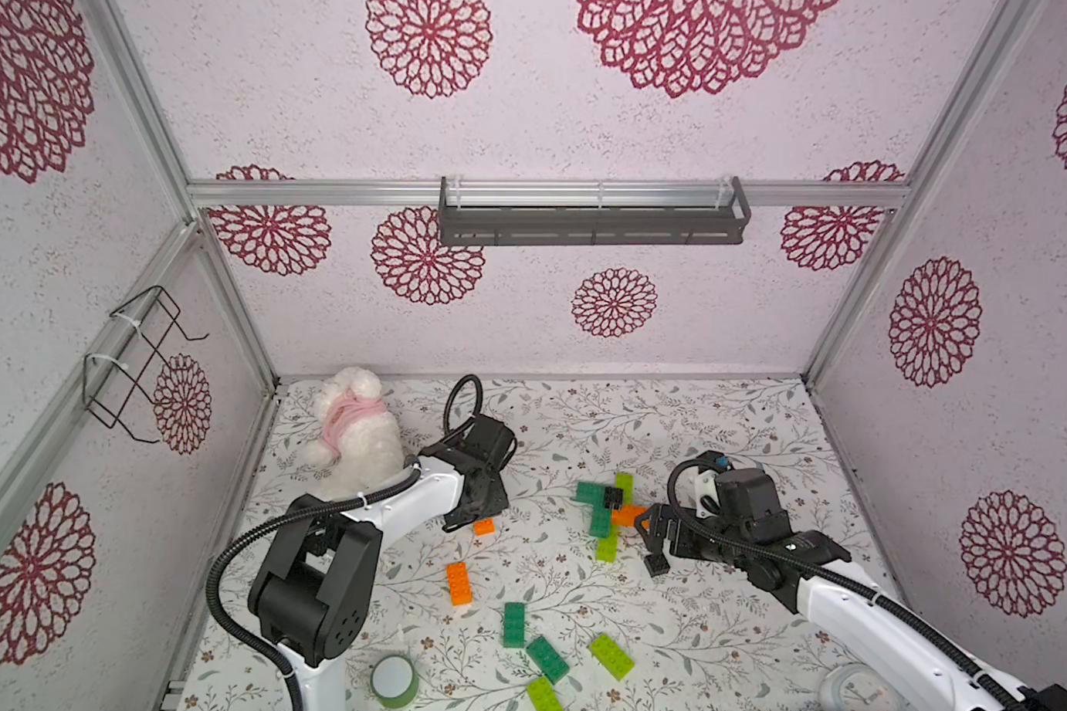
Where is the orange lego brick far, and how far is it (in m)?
(625, 516), 0.977 m
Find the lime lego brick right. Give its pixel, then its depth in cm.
(624, 482), 103.5 cm
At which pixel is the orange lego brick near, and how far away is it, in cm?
(458, 573), 93.7 cm
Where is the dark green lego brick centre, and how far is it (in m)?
(593, 494), 1.011 m
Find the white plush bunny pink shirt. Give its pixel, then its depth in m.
(357, 446), 1.033 m
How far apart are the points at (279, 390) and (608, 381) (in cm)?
71.8
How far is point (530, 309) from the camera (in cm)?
115.1
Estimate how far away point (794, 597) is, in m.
0.586
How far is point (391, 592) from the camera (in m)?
0.929
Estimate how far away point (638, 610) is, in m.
0.918
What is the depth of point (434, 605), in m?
0.918
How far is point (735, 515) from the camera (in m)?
0.670
